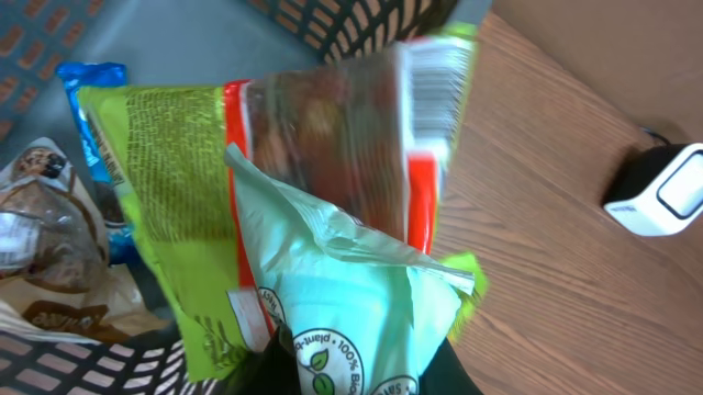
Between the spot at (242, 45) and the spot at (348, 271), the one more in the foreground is the spot at (348, 271).
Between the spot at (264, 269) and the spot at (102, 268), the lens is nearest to the spot at (264, 269).
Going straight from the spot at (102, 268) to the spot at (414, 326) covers 13.8 inches.
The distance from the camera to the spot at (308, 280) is 2.7 inches.
